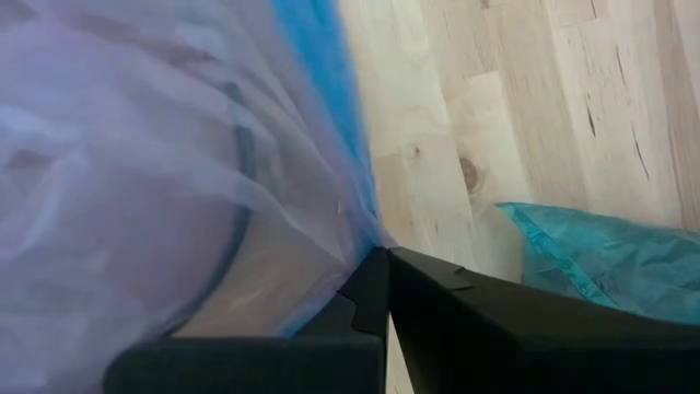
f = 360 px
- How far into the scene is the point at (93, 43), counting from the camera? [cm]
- 25.6 cm
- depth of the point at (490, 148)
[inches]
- 10.5 in
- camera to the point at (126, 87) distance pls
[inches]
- 10.1 in
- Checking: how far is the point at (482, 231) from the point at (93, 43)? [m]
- 0.321 m
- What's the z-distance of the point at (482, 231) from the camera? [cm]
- 26.9 cm
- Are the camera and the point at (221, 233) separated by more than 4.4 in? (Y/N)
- Y
